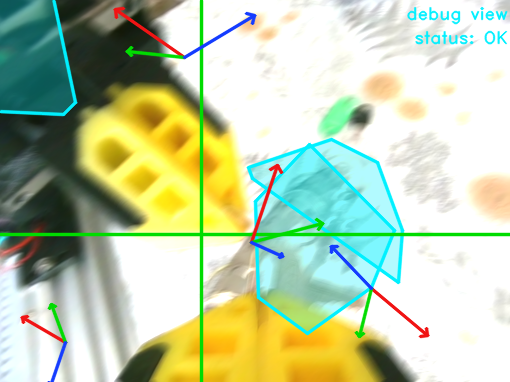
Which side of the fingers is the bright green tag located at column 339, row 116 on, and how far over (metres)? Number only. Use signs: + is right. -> 0.082
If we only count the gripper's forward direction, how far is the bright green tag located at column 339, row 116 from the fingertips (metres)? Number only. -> 0.241
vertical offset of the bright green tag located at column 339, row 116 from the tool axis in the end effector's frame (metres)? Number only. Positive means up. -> 0.008
